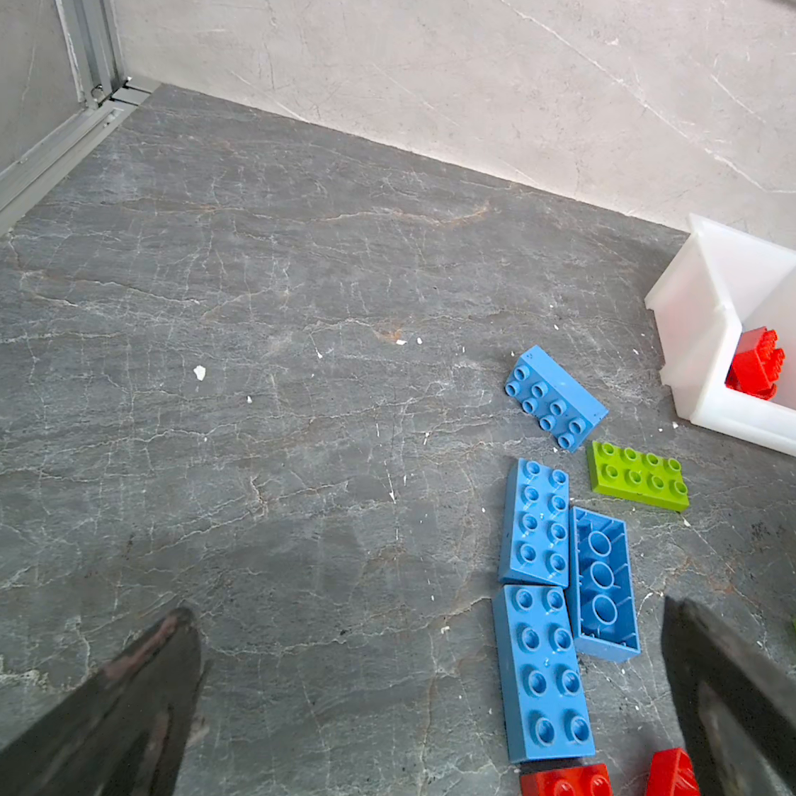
Input: If the image were mistakenly rotated 180 degrees, which side of centre would the lime green studded plastic brick at (629, 474) land on, right or left?
Output: Left.
Input: If you stood opposite the camera facing the lens, which side is the lime green studded plastic brick at (629, 474) on, left or right?
Output: Left.
